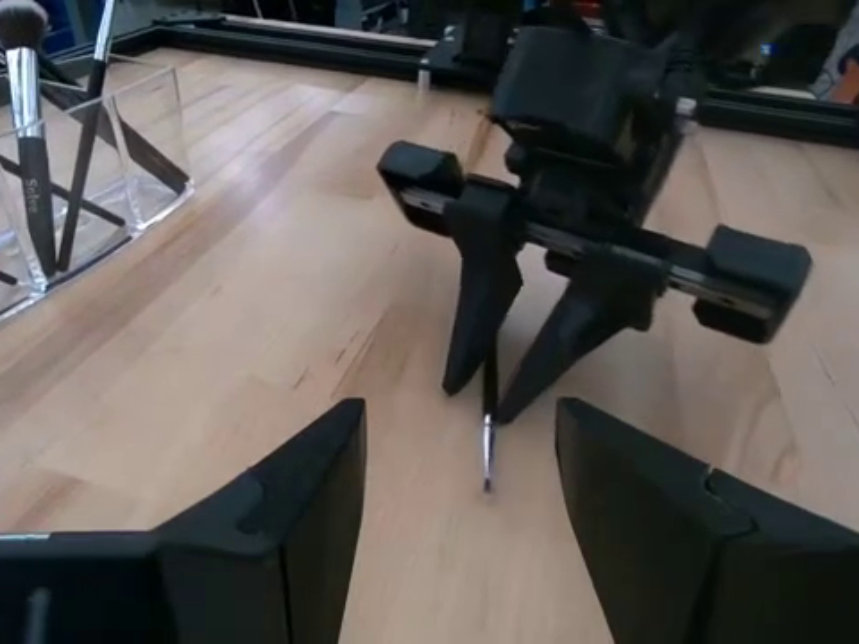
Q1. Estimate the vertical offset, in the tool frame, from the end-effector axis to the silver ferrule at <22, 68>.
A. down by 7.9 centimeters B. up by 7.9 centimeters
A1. B. up by 7.9 centimeters

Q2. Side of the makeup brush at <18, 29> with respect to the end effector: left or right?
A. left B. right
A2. A. left

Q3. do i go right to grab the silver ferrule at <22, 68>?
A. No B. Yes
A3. A. No

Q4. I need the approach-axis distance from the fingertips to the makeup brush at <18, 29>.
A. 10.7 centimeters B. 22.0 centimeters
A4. B. 22.0 centimeters

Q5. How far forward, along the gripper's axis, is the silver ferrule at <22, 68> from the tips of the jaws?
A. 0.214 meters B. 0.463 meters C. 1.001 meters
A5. A. 0.214 meters

